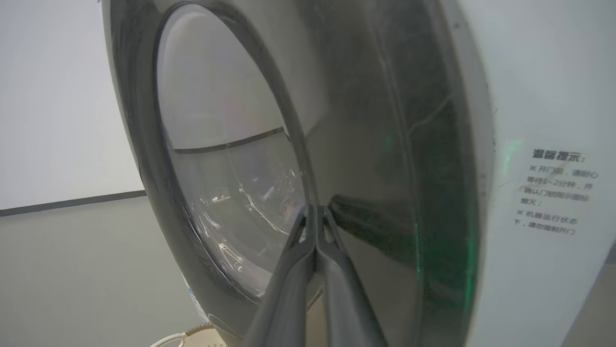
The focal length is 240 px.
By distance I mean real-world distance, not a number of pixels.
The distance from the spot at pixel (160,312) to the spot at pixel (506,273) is seventy-seven centimetres.
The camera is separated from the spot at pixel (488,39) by ten centimetres.
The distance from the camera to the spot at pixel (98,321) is fifty-nine centimetres.
